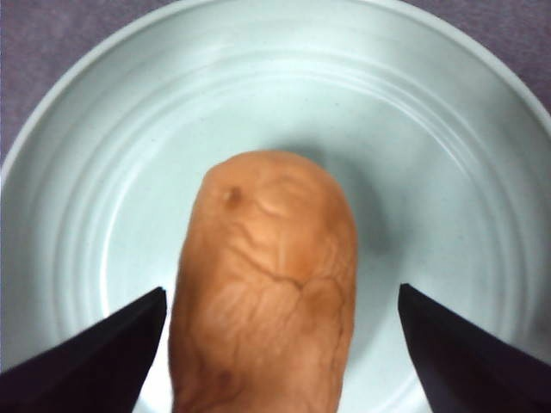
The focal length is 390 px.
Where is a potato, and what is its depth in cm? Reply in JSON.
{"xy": [263, 322], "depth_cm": 9.2}
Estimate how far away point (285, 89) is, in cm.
13.8
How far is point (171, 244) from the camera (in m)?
0.144
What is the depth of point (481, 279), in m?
0.136
